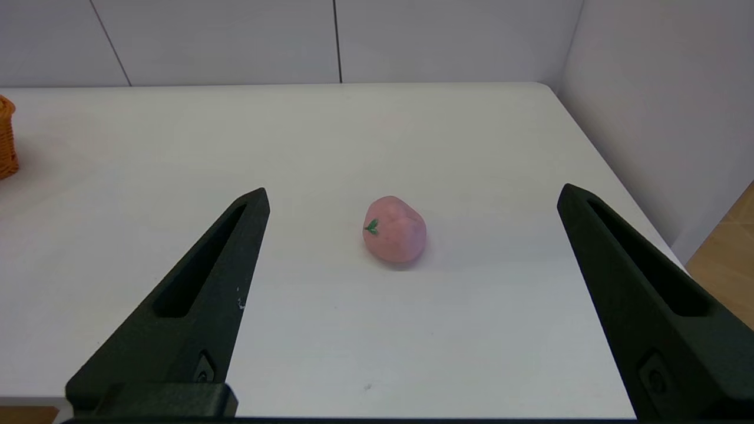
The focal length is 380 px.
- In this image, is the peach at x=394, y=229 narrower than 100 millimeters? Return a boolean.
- true
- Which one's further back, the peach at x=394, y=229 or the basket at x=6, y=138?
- Of the peach at x=394, y=229 and the basket at x=6, y=138, the camera is farther from the basket.
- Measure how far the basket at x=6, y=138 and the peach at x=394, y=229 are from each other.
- A string stretched from the basket at x=6, y=138 to the peach at x=394, y=229 would measure 48.5 centimeters.
